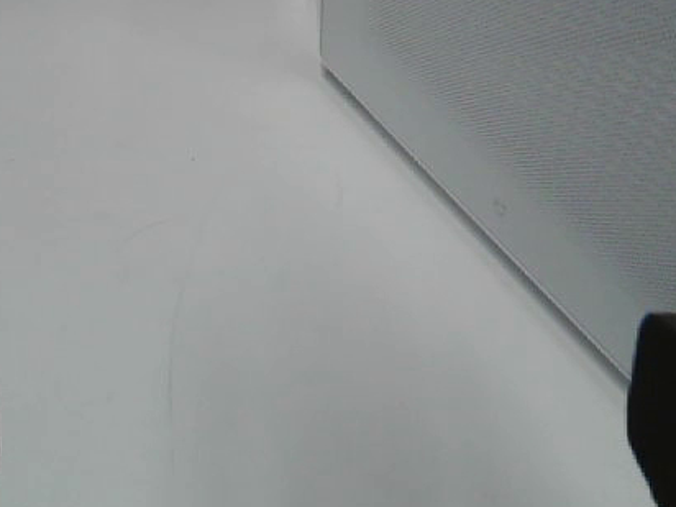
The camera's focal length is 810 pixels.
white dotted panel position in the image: <580, 92>
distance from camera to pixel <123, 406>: 39.9 cm
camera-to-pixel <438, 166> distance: 48.4 cm
